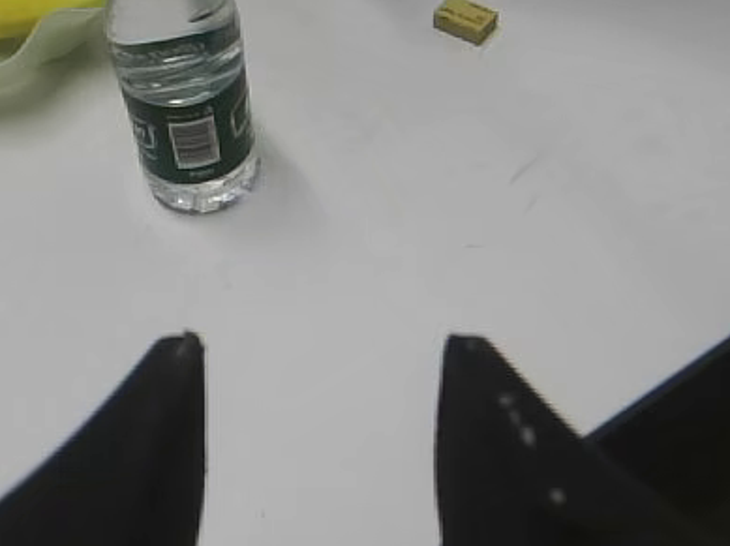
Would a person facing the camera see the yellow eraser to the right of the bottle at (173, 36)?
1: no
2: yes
1
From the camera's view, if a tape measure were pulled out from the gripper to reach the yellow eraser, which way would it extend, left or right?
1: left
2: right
2
